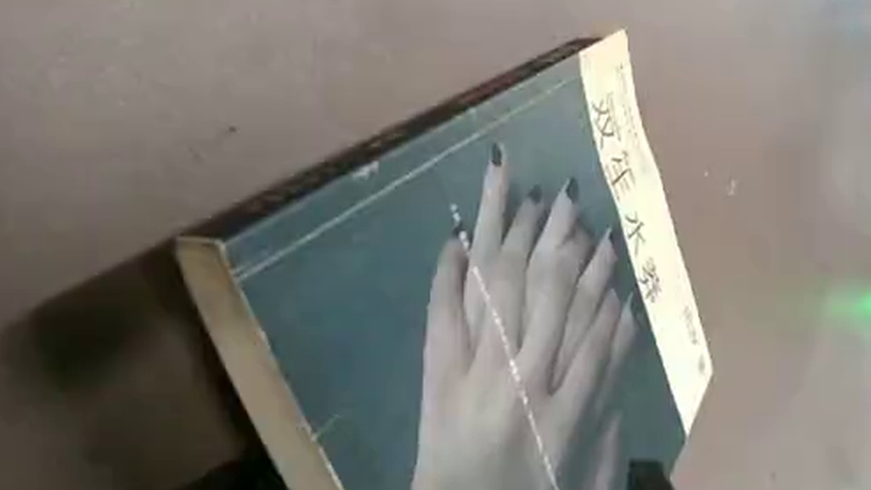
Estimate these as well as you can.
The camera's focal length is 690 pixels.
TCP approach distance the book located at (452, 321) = 1.1 centimetres
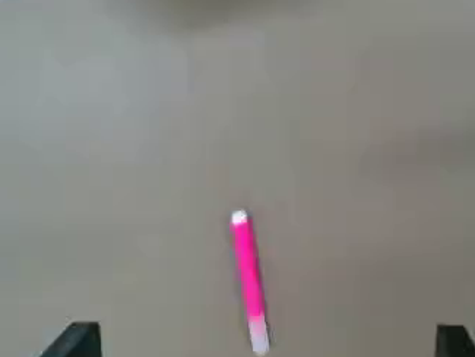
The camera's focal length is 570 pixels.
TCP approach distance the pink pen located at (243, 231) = 34.3 centimetres
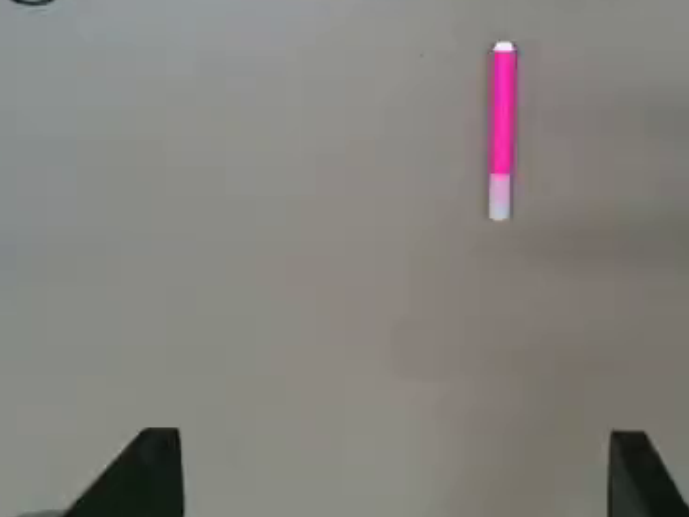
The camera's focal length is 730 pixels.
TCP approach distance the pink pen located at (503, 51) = 39.1 centimetres
